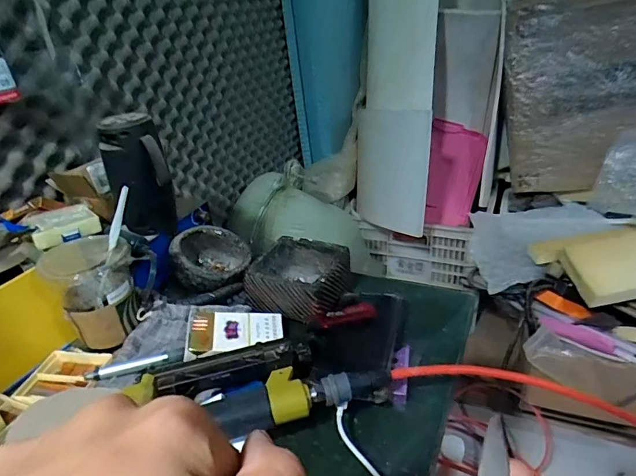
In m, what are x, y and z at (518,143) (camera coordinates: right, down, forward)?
(0.565, -0.267, 1.238)

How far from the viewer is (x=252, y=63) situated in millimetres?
1014

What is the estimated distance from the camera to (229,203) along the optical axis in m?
1.043

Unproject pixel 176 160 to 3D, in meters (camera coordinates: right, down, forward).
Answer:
(-0.280, -0.153, 0.869)

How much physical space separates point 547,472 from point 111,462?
127.9cm

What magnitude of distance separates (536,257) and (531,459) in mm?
528

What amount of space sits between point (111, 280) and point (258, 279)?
0.177 m

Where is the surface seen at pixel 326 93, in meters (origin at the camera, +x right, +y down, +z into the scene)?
(0.023, -0.394, 1.195)

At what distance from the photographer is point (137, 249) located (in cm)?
52.2

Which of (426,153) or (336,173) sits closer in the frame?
(426,153)

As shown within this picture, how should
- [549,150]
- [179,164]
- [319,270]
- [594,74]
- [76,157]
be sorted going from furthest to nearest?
1. [549,150]
2. [594,74]
3. [179,164]
4. [76,157]
5. [319,270]

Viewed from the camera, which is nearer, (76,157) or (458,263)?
(76,157)

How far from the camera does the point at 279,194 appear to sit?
97.9 centimetres

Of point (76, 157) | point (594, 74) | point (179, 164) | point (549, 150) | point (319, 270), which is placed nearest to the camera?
point (319, 270)

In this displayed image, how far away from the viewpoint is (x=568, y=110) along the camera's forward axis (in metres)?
1.171

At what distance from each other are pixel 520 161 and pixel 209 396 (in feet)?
3.784

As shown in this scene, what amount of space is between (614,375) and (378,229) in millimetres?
651

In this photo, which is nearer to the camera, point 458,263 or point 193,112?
point 193,112

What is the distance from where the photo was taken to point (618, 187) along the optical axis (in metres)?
1.173

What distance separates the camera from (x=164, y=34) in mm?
775

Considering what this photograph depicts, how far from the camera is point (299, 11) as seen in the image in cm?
107.1

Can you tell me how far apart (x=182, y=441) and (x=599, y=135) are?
1.348m

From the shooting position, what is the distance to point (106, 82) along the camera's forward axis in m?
0.708
